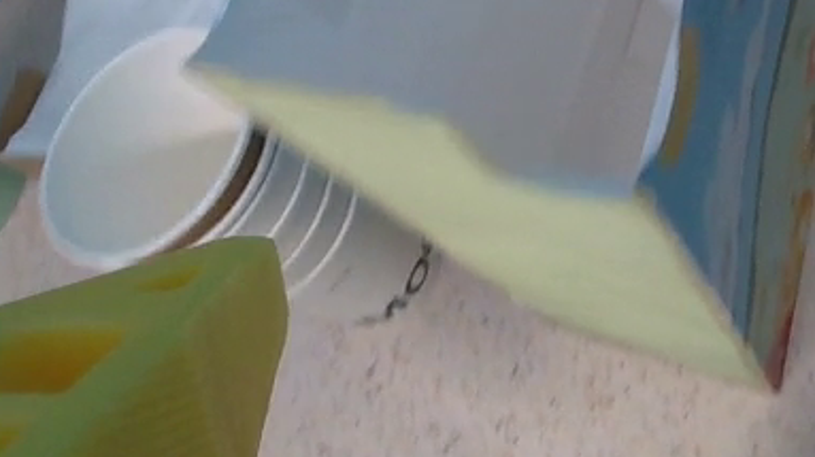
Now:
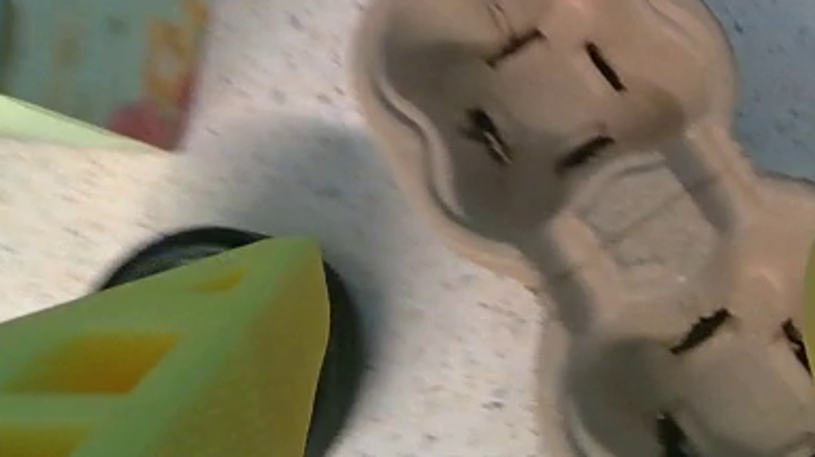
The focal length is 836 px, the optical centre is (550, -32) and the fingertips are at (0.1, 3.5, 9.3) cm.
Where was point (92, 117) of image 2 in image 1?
[761, 359]
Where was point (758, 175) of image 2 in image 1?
out of view
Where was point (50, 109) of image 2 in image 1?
[750, 350]
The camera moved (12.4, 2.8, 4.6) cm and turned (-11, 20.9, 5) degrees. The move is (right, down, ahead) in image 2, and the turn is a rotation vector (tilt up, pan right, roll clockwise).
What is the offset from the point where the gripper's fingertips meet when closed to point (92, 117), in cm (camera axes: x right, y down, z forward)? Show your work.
In image 1: (761, 359)
Lens distortion: small
Corrected for the turn = (761, 359) rotated by (11, -20.9, -5) degrees = (471, 163)
Shift in x = 471 - 92 = 379 px
Pixels from centre = 471 - 550 = -79 px
Depth = (focal length * move right - pixels from centre * move ahead) / shift = (836 * 12.4 - (-79) * 4.6) / 379 = (10366.4 - (-363.4)) / 379 = 10729.8 / 379 = 28.3 cm
Right of the camera: about -15.7 cm
Down from the camera: about 5.2 cm
Offset = (right, down, depth) - fingertips = (-15.7, 5.2, 28.3) - (0.1, 3.5, 9.3) = (-15.8, 1.7, 19.0) cm
Would the fingertips close on that exact spot? no
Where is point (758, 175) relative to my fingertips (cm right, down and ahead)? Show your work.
In image 1: out of view, so can't triangulate
Estimated depth: about 23.3 cm
Right of the camera = (x - centre x) * depth / focal length = (758 - 550) * 23.3 / 836 = 5.8 cm
Down from the camera = (y - centre y) * depth / focal length = (175 - (-32)) * 23.3 / 836 = 5.8 cm
Offset = (right, down, depth) - fingertips = (5.8, 5.8, 23.3) - (0.1, 3.5, 9.3) = (5.7, 2.3, 14.0) cm
Would the fingertips close on that exact spot? no
